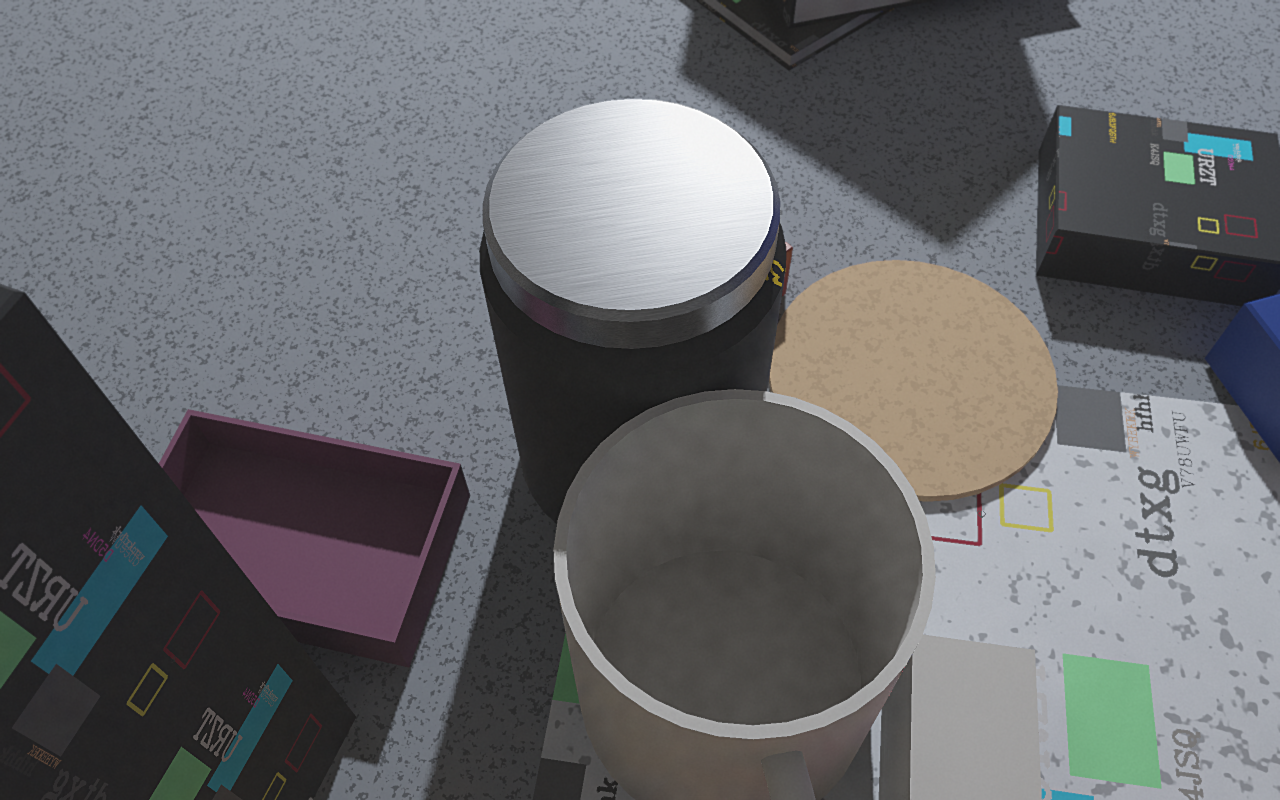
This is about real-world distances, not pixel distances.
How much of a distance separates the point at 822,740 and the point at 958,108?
1.072 ft

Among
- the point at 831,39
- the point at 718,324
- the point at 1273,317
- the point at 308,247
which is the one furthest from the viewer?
the point at 831,39

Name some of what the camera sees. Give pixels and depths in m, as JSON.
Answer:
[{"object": "coaster", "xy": [922, 371], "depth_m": 0.399}, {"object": "tray", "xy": [325, 527], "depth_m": 0.371}]

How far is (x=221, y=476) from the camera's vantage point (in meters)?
0.382

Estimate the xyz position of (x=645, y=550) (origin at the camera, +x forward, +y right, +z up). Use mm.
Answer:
(343, 2, -47)

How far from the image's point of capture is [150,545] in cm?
20.9

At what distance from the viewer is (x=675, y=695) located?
335mm

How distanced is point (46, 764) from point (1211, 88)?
0.507 metres

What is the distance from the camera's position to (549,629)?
1.158ft

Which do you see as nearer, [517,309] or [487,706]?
[517,309]

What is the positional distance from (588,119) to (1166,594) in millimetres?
240

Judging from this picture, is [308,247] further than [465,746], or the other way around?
[308,247]

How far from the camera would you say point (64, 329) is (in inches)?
16.62

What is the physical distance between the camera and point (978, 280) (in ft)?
1.406

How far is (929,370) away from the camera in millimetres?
399

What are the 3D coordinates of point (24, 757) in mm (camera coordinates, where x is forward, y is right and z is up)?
(193, -109, -63)

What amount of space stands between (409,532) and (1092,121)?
0.311 metres

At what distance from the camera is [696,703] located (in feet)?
1.095
